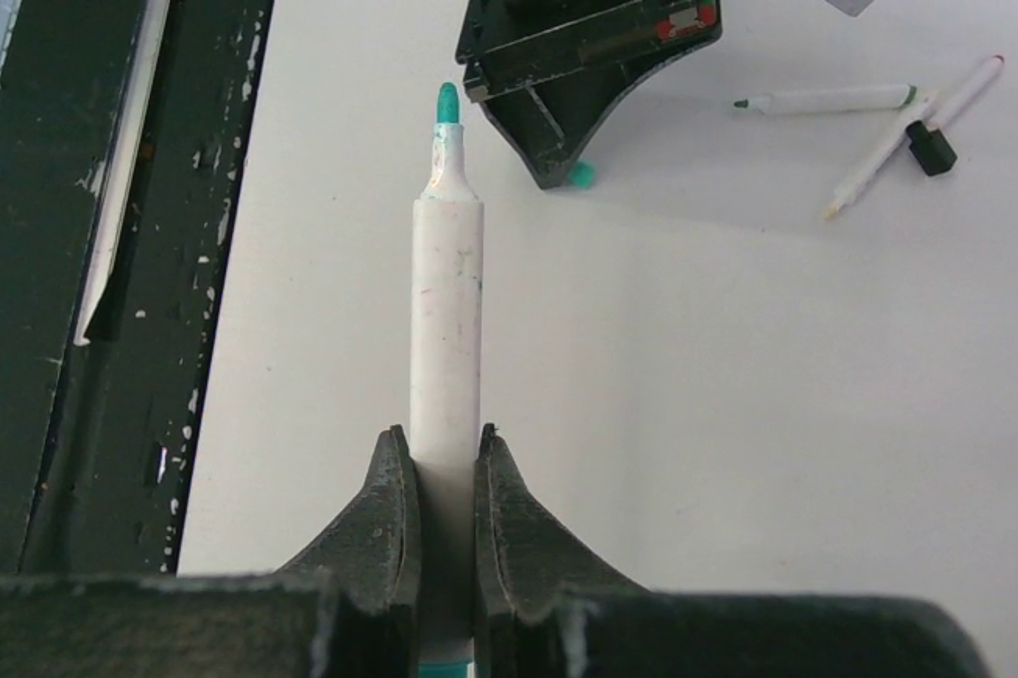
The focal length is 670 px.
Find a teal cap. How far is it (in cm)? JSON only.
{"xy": [437, 674], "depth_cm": 11.2}
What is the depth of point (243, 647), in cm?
3.3
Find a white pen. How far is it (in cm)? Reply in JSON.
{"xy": [864, 97], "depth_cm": 38.7}
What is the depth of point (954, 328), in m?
0.37
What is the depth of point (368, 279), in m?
0.33
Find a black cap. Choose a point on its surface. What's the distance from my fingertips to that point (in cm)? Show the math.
Where the fingertips would meet: pixel (452, 450), depth: about 14.9 cm
Black cap: pixel (933, 151), depth: about 37.4 cm
Ahead = object depth - fingertip depth = 37.4 - 14.9 = 22.5 cm
Right of the fingertips: about 26.8 cm
Down from the fingertips: about -14.2 cm
Total distance = sqrt(ahead^2 + right^2 + down^2) = sqrt(22.5^2 + 26.8^2 + (-14.2)^2) = 37.8 cm
